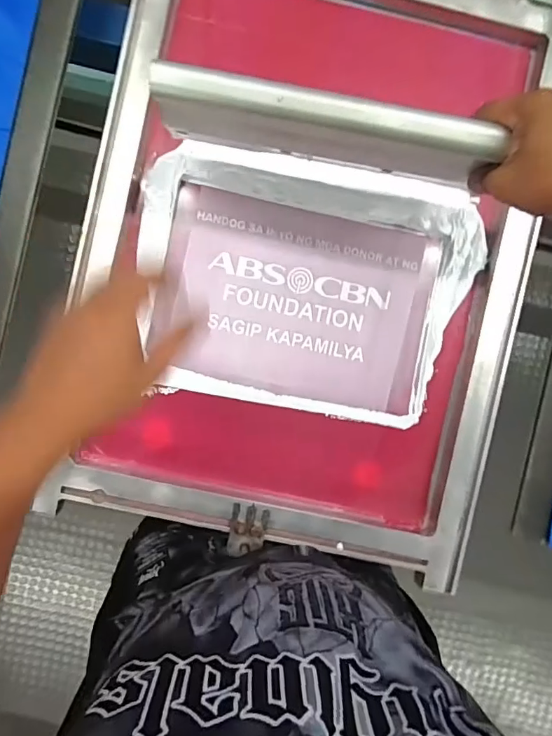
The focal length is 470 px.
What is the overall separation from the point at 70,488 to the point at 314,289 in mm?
342

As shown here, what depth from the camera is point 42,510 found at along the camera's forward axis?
49.8cm

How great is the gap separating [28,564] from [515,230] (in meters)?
1.422

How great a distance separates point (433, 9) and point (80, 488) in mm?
634

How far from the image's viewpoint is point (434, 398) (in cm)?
55.4

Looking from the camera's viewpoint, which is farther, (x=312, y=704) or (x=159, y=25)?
(x=159, y=25)

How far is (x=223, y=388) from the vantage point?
1.756 ft

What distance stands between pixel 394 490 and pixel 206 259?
340 millimetres

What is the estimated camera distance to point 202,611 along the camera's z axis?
0.343 m

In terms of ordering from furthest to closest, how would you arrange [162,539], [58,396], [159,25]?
[162,539] → [159,25] → [58,396]

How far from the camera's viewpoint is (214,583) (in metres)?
0.390

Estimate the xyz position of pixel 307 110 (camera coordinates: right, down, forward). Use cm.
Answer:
(2.2, -18.5, 33.4)

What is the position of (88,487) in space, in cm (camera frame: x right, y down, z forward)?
(-20.0, 12.6, 50.1)

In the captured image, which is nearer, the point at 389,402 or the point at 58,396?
the point at 58,396

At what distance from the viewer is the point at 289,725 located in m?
0.236

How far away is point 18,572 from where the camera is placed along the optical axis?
1.308 m

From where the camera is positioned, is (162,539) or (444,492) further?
(162,539)

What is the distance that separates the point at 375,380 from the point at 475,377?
0.108 meters

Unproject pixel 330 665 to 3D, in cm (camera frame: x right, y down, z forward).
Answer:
(3.1, 17.2, 28.3)

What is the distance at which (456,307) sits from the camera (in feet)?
1.778

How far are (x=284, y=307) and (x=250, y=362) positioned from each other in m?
0.073

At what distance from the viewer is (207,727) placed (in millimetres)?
238

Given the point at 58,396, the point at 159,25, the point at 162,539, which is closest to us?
the point at 58,396
